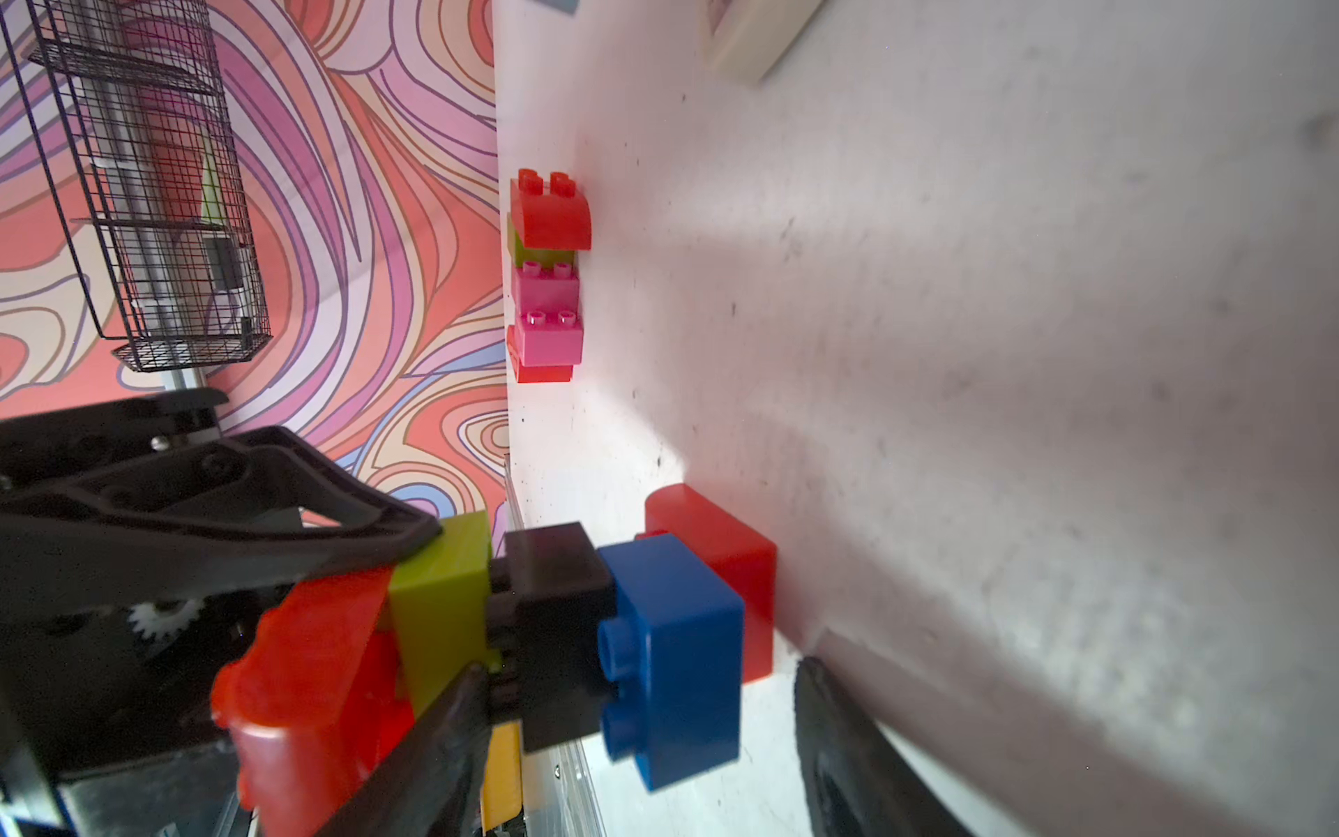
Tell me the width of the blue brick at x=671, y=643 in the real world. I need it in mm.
26 mm

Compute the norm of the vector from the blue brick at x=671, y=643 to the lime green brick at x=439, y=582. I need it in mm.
49 mm

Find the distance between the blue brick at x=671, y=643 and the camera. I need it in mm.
79 mm

